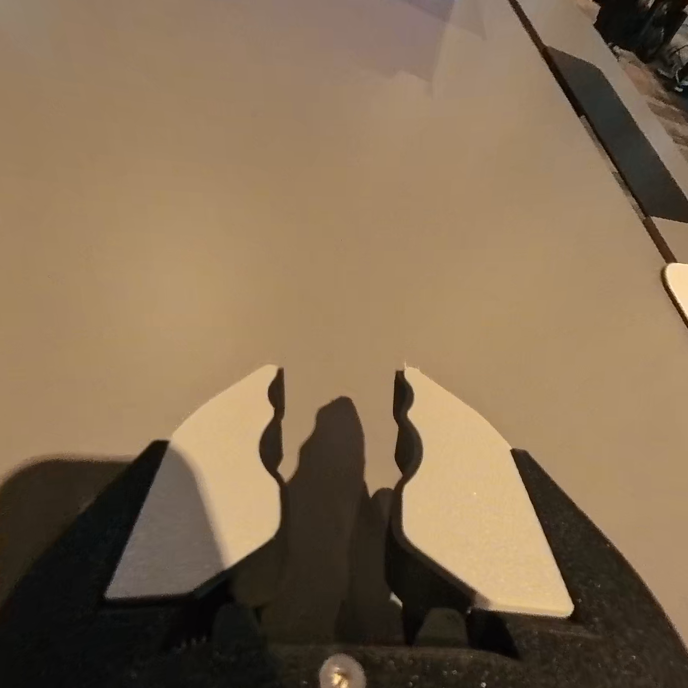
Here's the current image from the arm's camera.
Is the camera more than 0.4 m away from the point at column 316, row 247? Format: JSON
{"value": false}
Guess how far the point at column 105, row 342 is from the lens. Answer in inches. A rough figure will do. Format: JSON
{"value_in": 6}
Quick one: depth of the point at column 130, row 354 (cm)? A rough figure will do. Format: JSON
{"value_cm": 16}
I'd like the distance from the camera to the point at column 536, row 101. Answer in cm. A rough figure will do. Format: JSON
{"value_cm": 43}
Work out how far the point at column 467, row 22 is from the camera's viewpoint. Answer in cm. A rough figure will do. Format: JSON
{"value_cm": 46}
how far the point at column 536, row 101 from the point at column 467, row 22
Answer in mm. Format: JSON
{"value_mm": 111}
